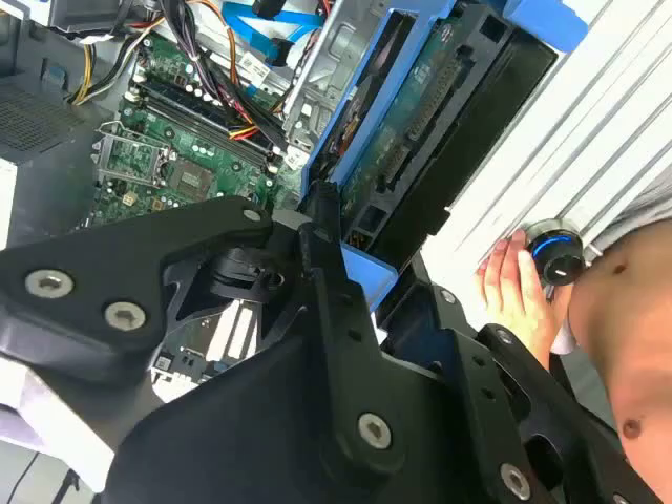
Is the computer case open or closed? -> The computer case is open, leaving its internal parts exposed.
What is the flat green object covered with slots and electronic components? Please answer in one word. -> Motherboard
Are the camera and the motherboard at pixel column 172, row 159 separated by more than 900 mm? Return a boolean. -> False
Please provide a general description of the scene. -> A black mechanical gripper extends over an opened computer, with a green circuit board, bundled cables and blue plastic brackets visible beneath it. To the right, a person's hand rests on a white ridged surface beside a round black device with a glowing blue ring. Part of the person's bare torso is also visible at the right edge.
